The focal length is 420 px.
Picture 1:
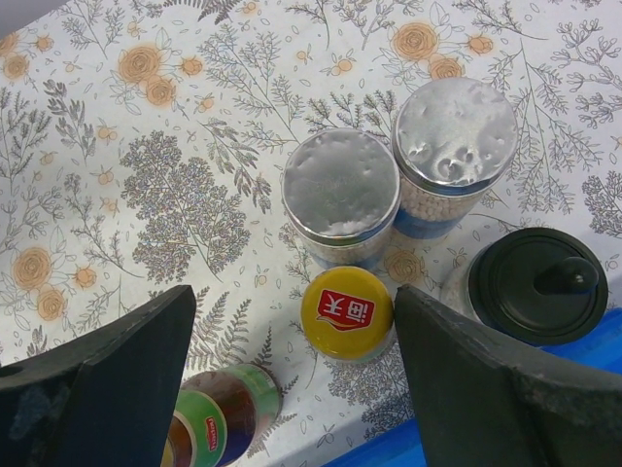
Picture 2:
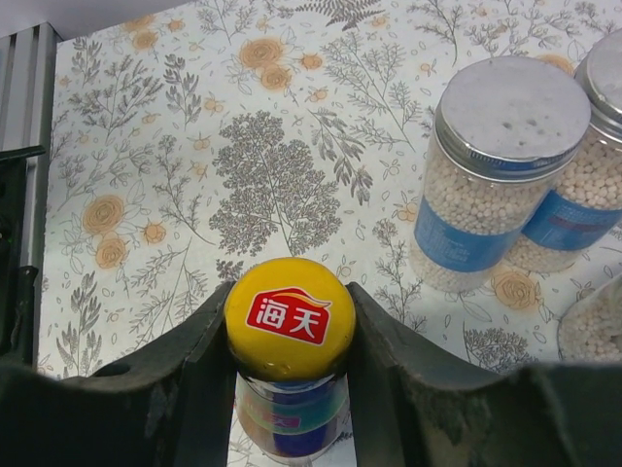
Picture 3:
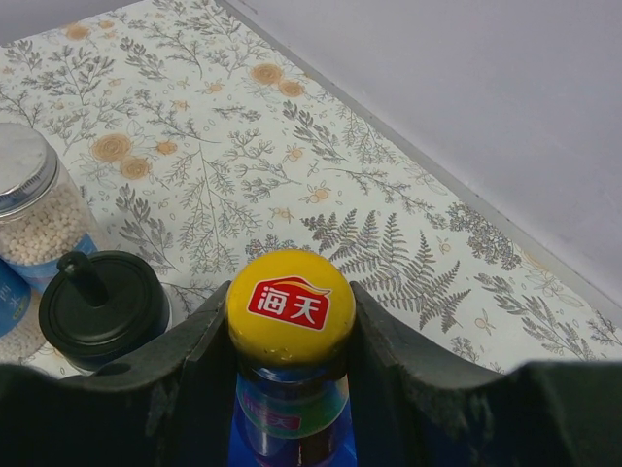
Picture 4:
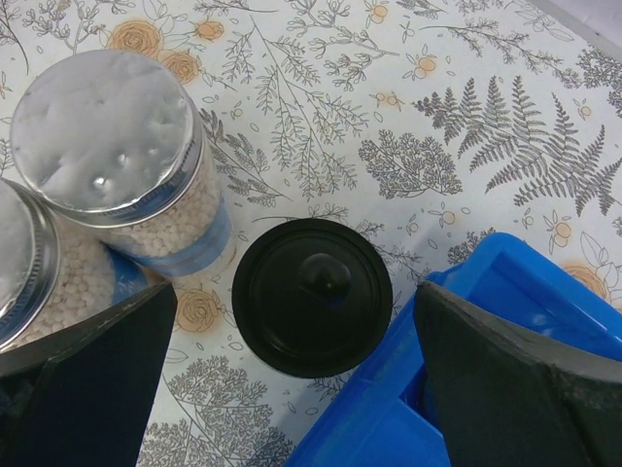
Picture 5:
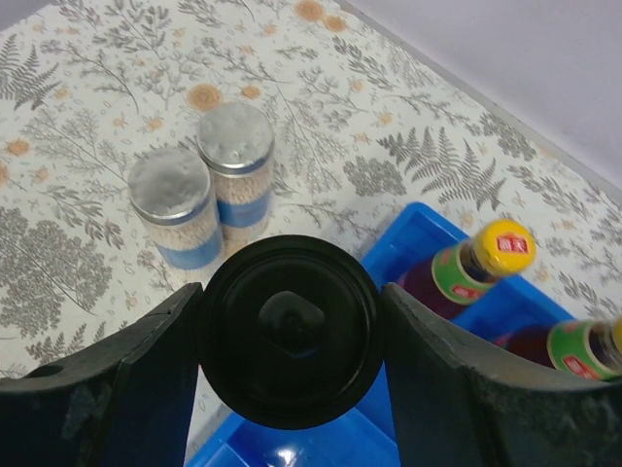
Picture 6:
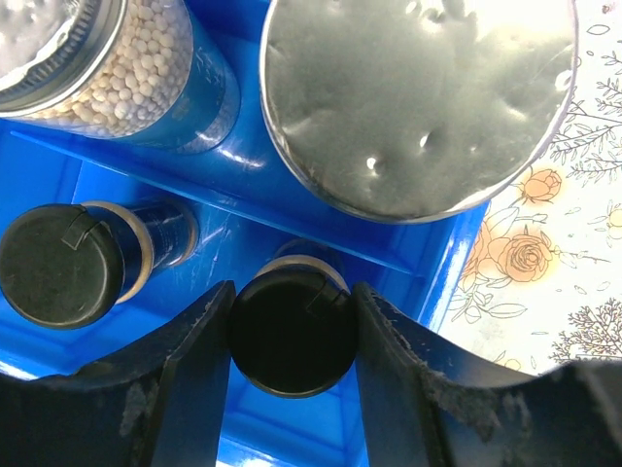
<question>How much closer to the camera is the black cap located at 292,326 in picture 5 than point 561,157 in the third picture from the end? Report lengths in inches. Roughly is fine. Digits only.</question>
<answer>7</answer>
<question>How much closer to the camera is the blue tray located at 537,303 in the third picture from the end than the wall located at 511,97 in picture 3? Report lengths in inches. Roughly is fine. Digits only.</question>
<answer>6</answer>
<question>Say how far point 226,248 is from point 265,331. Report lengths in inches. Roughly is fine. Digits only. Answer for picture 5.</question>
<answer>12</answer>
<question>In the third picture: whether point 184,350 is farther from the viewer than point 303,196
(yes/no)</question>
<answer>No</answer>
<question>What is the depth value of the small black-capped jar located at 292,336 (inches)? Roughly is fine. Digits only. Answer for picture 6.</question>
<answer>5</answer>
